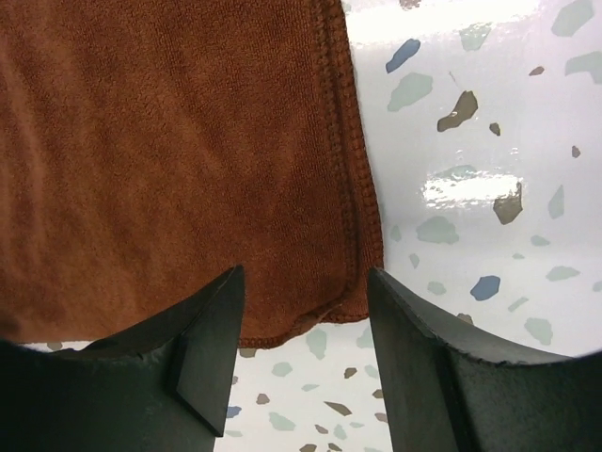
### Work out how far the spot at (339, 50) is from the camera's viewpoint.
0.154 m

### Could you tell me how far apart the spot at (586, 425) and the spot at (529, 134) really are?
0.148 m

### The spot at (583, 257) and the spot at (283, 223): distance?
0.143 m

